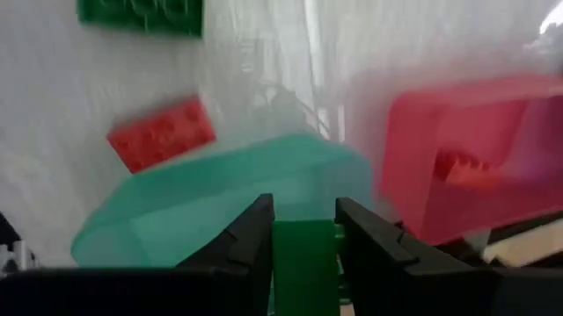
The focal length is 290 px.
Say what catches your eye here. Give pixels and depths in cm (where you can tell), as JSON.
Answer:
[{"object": "pink tray", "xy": [457, 149], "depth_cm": 29.4}, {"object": "green block", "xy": [303, 264], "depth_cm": 7.8}, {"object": "red block", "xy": [466, 169], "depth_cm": 27.2}, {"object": "teal tray", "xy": [212, 206]}]

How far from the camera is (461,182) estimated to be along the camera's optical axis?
0.278 metres

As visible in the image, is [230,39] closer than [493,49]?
Yes

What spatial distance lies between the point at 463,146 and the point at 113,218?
32.0 centimetres

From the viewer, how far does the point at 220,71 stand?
0.666ft

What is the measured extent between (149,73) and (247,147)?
0.089m

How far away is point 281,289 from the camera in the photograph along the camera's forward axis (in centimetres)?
7.8

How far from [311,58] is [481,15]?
6.04 inches

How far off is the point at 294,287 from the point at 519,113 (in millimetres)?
341

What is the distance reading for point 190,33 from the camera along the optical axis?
0.168 metres

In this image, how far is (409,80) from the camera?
9.70 inches

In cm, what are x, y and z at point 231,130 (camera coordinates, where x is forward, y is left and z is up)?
(22.4, 3.8, 2.1)

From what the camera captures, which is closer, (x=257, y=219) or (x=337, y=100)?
(x=257, y=219)

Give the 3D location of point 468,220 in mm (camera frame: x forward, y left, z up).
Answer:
(271, -180, -61)

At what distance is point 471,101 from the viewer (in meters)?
0.190

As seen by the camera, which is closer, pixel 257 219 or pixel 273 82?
pixel 257 219

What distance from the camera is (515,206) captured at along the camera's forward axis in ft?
0.922

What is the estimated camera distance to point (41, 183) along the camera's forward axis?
20.4 cm
